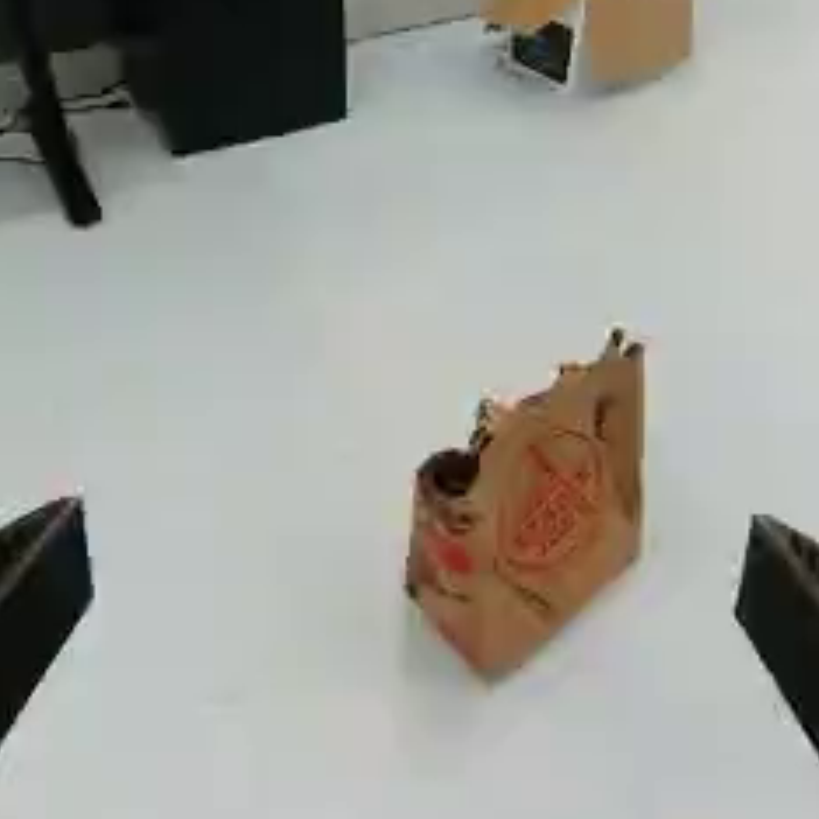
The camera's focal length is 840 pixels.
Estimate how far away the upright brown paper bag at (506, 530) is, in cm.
103.2
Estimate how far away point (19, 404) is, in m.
1.37
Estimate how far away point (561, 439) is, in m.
0.98
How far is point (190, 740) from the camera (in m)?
0.96
